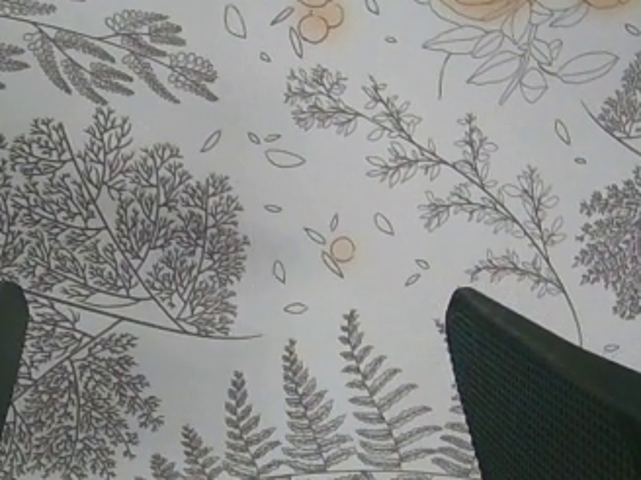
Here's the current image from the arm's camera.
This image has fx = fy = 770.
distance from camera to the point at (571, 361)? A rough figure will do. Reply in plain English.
The distance between the lens and the point at (571, 361) is 10 centimeters.

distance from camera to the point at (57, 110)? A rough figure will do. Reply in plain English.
The distance between the lens and the point at (57, 110) is 19 centimeters.

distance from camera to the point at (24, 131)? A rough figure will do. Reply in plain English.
The distance between the lens and the point at (24, 131) is 18 centimeters.

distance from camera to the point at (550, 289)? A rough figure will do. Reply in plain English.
The distance between the lens and the point at (550, 289) is 25 centimeters.

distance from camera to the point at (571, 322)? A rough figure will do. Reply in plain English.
The distance between the lens and the point at (571, 322) is 25 centimeters.

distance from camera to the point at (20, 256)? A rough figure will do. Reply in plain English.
The distance between the lens and the point at (20, 256) is 19 centimeters.

